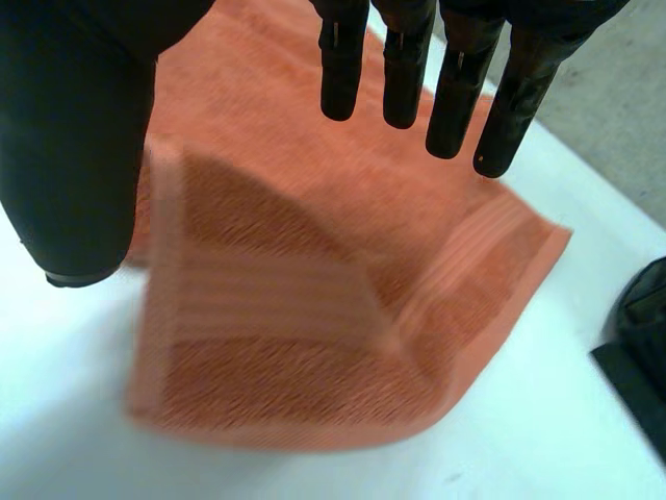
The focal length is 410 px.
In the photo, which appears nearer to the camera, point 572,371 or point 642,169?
point 572,371

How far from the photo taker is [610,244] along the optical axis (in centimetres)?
43.6

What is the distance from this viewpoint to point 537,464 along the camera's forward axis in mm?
207

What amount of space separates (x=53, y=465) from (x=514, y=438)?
20.3cm

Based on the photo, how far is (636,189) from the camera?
1.904 feet

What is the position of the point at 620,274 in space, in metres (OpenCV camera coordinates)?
(0.284, 0.027, 0.396)

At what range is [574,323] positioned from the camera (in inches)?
11.91

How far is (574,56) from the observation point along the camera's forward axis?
570 millimetres

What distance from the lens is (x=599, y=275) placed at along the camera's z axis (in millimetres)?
373

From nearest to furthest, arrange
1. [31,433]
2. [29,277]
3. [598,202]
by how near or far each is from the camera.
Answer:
[31,433], [29,277], [598,202]

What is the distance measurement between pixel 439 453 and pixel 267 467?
0.269 ft

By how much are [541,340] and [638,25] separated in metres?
0.494

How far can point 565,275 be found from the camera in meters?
0.343

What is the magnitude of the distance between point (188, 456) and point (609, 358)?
0.277 m

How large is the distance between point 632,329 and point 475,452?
0.167 m

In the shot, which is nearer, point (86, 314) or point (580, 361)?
point (86, 314)

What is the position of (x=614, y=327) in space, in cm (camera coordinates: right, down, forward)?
(22.8, 6.5, 32.4)

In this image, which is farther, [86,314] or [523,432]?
[523,432]

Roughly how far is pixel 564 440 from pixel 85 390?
0.780 ft

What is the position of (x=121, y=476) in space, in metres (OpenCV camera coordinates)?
(-0.067, 0.073, 0.130)

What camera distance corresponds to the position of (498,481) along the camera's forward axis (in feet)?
0.625

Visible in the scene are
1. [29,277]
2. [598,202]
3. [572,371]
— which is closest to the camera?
[29,277]

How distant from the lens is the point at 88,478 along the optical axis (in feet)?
0.414
